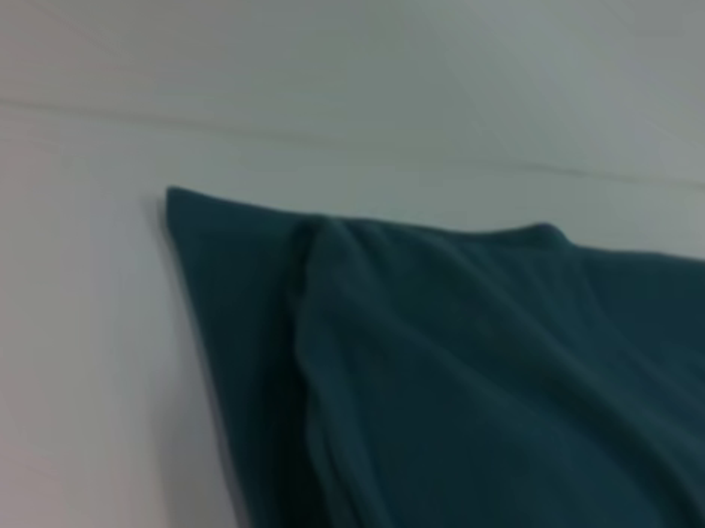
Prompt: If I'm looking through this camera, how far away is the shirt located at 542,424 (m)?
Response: ~0.314 m.

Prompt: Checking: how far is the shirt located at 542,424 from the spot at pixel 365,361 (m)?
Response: ~0.064 m.

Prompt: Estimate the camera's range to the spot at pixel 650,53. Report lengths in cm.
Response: ~75.5 cm.

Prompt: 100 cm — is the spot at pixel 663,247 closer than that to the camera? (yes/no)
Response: Yes.

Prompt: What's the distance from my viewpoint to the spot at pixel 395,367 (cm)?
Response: ~30.9 cm.

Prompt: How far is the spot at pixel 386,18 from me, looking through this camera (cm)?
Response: ~58.6 cm.

